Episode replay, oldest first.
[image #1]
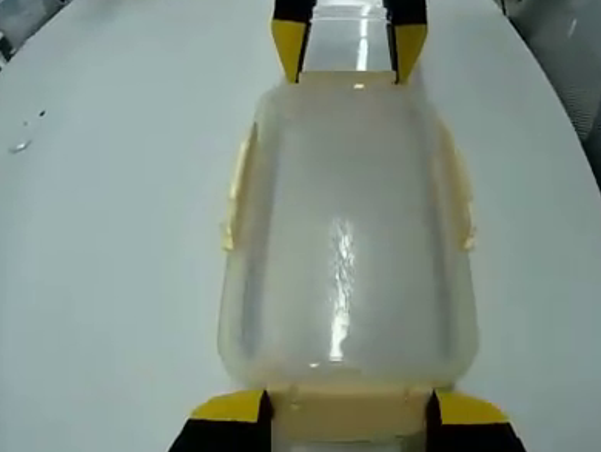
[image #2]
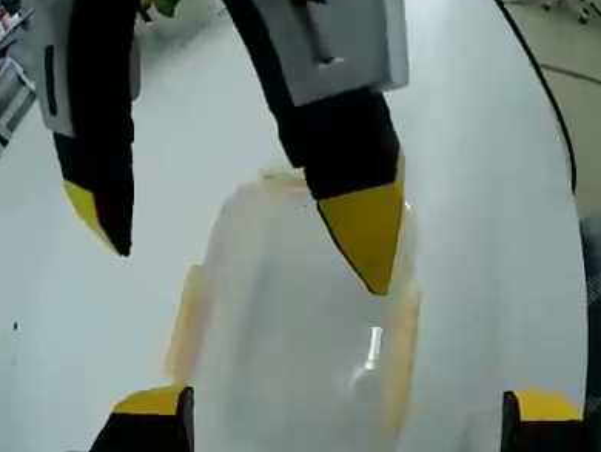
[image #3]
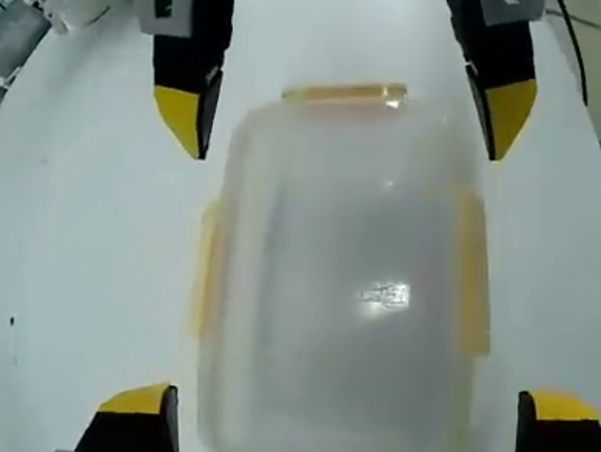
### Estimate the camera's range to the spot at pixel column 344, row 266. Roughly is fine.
19 cm.

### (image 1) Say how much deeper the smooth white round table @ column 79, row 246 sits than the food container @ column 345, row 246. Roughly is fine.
5 cm.

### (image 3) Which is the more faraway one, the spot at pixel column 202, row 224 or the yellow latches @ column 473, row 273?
The spot at pixel column 202, row 224.

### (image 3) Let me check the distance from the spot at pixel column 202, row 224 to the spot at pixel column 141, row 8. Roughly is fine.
17 cm.

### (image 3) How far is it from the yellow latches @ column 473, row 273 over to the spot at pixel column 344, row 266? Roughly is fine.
8 cm.

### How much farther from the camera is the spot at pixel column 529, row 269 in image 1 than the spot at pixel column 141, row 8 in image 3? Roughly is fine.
7 cm.

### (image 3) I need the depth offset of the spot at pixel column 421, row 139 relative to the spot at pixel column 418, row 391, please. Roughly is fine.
5 cm.

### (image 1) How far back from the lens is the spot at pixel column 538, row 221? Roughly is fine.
17 cm.

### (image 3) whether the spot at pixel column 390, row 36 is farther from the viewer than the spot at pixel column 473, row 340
Yes.

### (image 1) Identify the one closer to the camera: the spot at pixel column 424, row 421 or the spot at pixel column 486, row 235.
The spot at pixel column 424, row 421.

